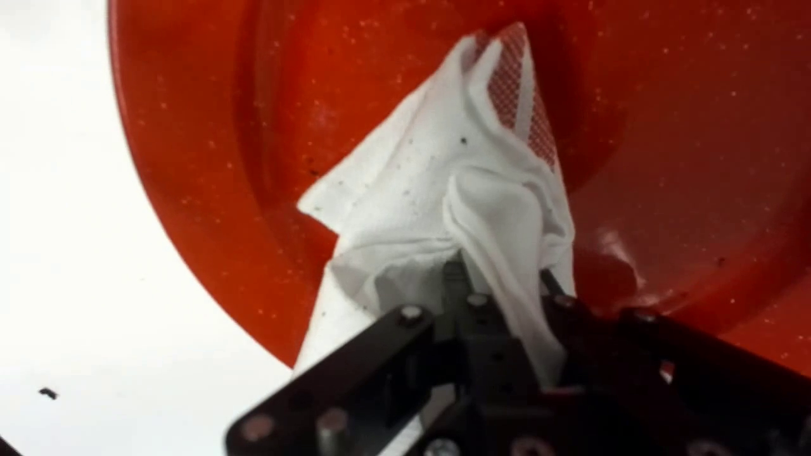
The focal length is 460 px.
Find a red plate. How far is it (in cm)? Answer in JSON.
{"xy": [260, 83], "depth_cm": 15.6}
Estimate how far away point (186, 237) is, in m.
0.177
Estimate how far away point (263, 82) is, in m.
0.157
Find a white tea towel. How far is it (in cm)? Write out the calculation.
Location: (446, 185)
Edge pixels: (300, 199), (567, 204)
Size in pixels = √((567 - 300)² + (204 - 199)²) = 267 px
Physical size ≈ 9.1 cm
Depth = focal length · physical size / size in pixels = 460 · 9.1 / 267 = 15.7 cm
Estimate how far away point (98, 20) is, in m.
0.158
